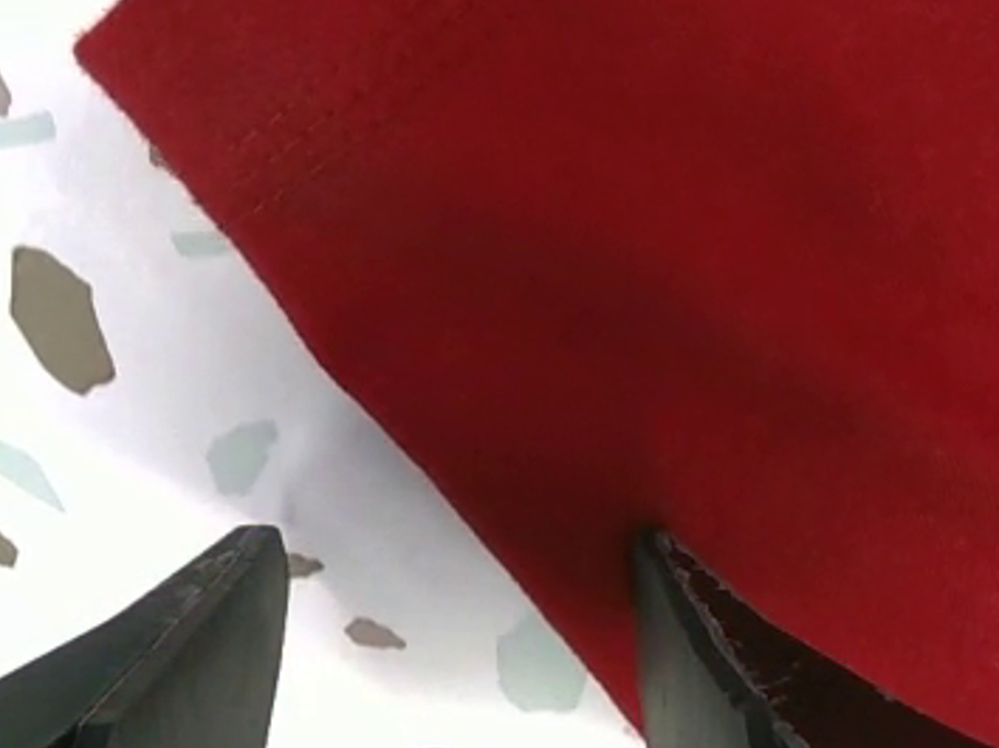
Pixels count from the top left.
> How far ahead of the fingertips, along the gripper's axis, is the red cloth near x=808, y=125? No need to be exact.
Looks like 3 cm.
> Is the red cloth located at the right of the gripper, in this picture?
yes
